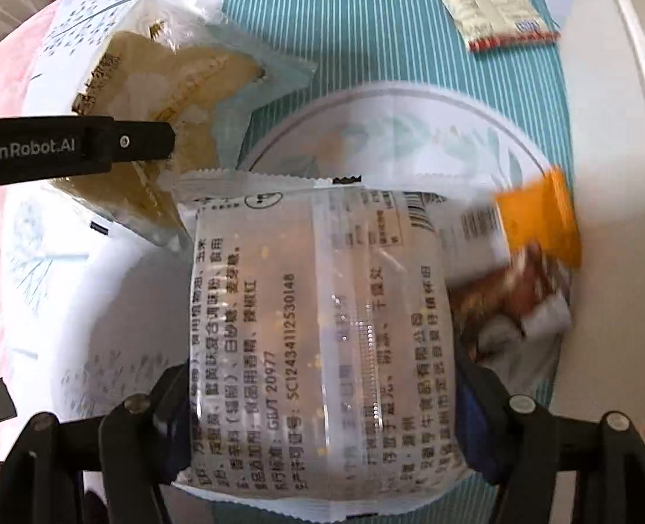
dist the red-edged sachet @ (488, 3) to the round plate @ (385, 117): 103 millimeters
nearer of the white bin @ (619, 163) and the red-edged sachet @ (488, 3): the white bin
measured distance the white bin @ (619, 163) to the striped teal runner @ (374, 30): 154 millimeters
estimated depth of the round plate @ (385, 117): 177 millimeters
viewer distance to the surface at (528, 34): 154 millimeters
depth reading for the striped teal runner @ (374, 30): 179 millimeters
